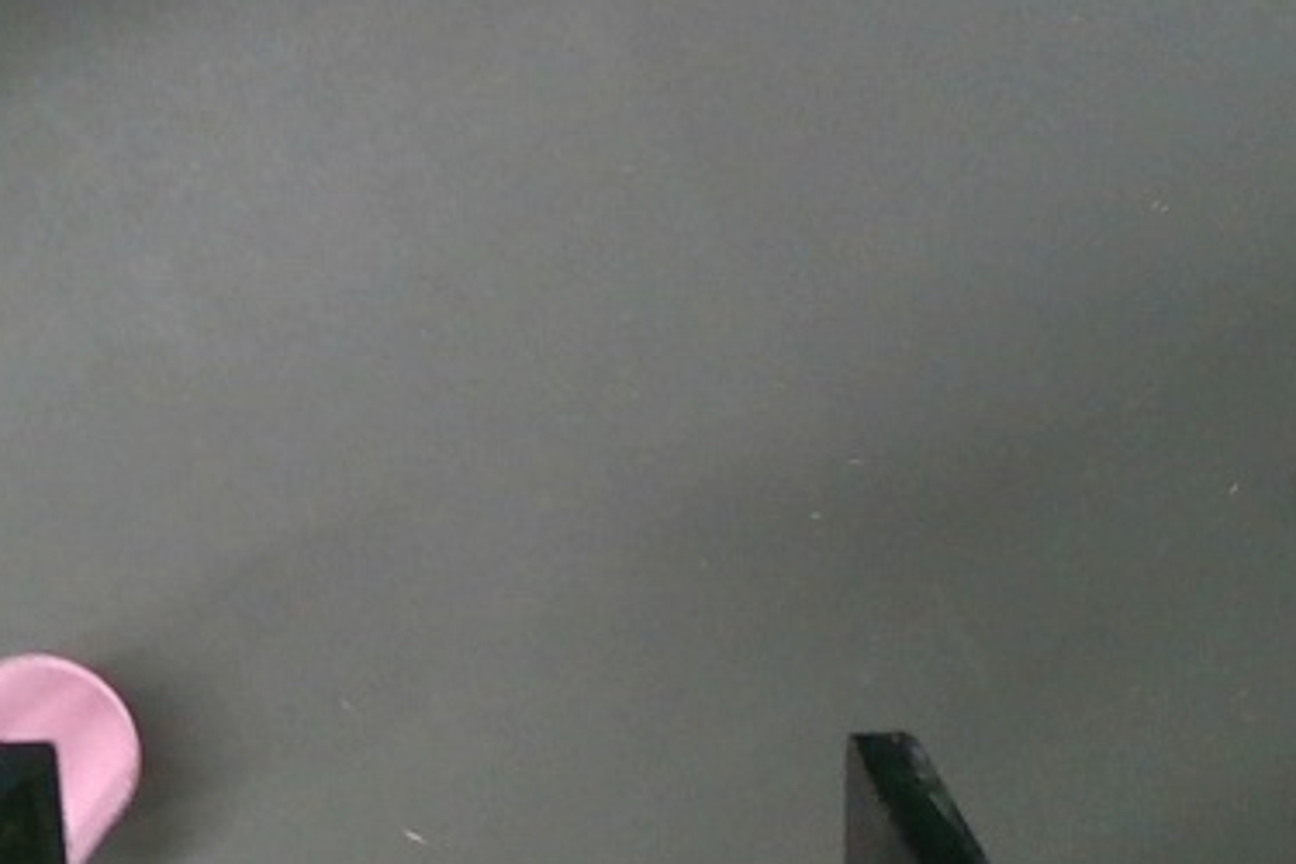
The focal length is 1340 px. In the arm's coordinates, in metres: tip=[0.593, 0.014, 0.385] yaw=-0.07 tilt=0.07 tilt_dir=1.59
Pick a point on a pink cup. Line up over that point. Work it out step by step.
Pink cup: at (43, 699)
Spot straight below the gripper: (526, 449)
Error right in the image ≈ -0.186 m
Error up in the image ≈ -0.089 m
Image right, in the arm's axes = (cos(yaw), sin(yaw)) = (cos(-0.07), sin(-0.07)) = (0.998, -0.070)
Image up, in the arm's axes = (-sin(yaw), cos(yaw)) = (0.070, 0.998)
Move = error right × image right + error up × image up = -0.186 × (0.998, -0.070) + (-0.089) × (0.070, 0.998) = (-0.192, -0.076) m
New position = tip + move = (0.593, 0.014) + (-0.192, -0.076) = (0.401, -0.062) m
Distance to move = √((-0.192)² + (-0.076)²) = 0.206 m
Lined up already (within 0.02 m)? 0.206 ≥ 0.02, so no
